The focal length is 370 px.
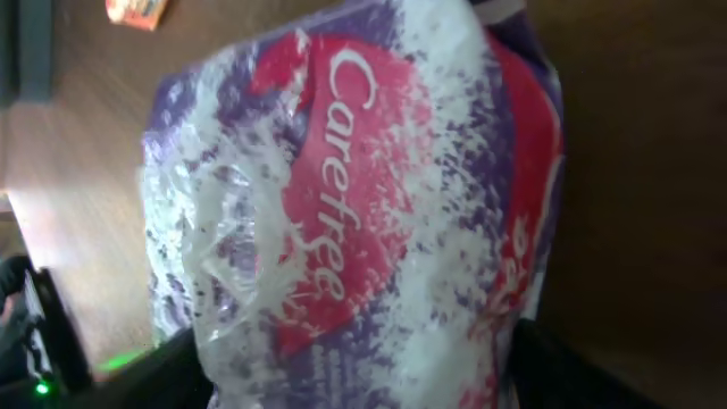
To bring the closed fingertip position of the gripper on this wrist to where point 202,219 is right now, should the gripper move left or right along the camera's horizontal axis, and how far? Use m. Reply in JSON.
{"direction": "left", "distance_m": 0.030}

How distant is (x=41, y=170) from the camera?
1.640 ft

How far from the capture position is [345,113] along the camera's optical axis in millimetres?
64

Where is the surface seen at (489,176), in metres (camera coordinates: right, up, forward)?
(0.022, 0.004, 0.062)

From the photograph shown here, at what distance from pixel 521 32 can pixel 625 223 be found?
5.0 cm

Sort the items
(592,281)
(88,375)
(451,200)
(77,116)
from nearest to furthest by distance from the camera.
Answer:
(451,200) < (592,281) < (77,116) < (88,375)

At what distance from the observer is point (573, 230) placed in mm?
91

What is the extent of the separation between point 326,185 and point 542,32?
0.071 m

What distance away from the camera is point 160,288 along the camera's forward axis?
88mm

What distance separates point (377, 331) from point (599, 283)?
5.9 cm

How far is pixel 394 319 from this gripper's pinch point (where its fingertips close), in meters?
0.035

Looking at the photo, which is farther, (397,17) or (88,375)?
(88,375)

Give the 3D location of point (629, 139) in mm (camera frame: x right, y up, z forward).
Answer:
(61, 14, 82)

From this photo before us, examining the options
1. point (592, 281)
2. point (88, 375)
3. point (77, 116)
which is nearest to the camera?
point (592, 281)

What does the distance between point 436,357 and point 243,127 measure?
5.4cm

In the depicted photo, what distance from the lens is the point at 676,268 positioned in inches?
3.09

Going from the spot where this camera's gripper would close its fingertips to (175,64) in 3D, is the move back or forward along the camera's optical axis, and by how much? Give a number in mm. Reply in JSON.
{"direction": "forward", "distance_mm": 128}

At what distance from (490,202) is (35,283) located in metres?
0.656

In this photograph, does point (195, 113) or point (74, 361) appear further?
point (74, 361)

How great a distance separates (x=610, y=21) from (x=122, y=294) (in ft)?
1.223

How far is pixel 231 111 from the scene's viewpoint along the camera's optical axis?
71mm

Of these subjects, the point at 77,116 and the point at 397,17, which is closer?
the point at 397,17

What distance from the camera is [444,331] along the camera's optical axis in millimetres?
64

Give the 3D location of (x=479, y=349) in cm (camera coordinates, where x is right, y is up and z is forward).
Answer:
(2.2, -2.7, 6.7)

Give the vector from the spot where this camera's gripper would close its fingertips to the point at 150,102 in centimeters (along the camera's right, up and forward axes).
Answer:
(-14.4, 10.4, 15.6)

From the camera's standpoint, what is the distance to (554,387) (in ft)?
0.234

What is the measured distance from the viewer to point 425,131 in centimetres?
6.2
